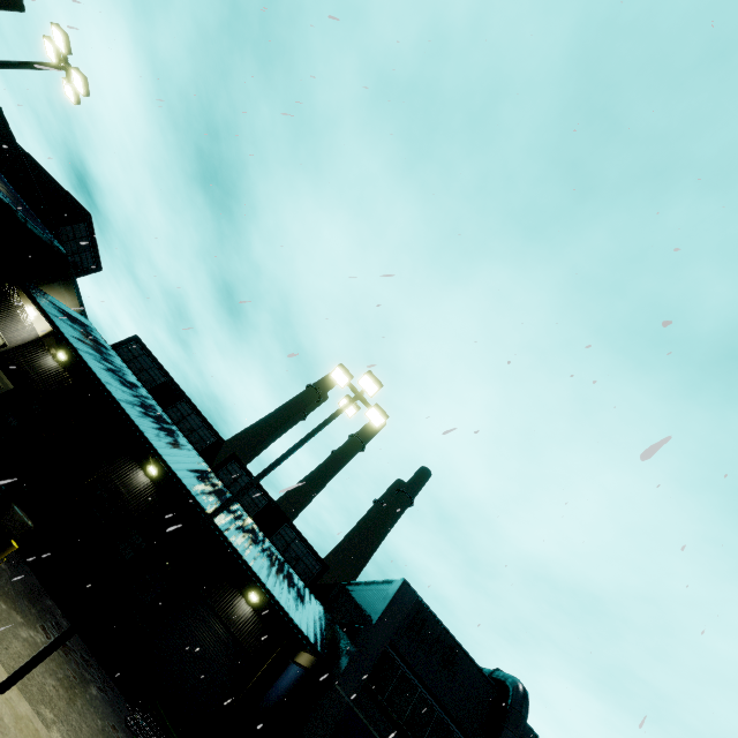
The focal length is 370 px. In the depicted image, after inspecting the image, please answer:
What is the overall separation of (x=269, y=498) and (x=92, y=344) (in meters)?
15.1

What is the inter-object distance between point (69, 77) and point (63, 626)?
20156 millimetres

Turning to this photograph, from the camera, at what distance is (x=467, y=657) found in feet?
57.7

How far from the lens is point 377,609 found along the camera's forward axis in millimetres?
17359

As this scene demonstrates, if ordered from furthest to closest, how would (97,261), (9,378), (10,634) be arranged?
(97,261) > (9,378) > (10,634)

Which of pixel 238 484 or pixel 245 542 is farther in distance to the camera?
pixel 238 484

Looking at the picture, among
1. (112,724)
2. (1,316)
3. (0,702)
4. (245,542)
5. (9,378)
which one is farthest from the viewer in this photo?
(9,378)

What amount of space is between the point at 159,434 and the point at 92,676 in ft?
34.0

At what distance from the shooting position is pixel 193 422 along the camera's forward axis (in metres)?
27.5

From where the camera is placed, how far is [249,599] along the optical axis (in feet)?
69.4

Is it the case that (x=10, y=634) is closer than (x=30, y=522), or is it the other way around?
(x=10, y=634)

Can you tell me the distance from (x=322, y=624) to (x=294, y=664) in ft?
8.57

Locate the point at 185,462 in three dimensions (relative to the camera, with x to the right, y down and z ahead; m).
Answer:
(-9.85, 5.03, 19.77)

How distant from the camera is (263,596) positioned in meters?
21.5

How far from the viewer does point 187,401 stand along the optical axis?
27844 mm

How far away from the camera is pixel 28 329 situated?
21.9m

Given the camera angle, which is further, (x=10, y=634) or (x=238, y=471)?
(x=238, y=471)

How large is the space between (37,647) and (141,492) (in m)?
12.8

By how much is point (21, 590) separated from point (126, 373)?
14214 mm

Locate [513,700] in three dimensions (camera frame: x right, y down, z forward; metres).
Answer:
(6.53, 14.95, 16.64)

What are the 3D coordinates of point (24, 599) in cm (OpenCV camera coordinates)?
(-1031, 689, 1105)

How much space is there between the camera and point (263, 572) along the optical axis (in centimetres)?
1767

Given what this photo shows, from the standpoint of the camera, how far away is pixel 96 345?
2172 cm
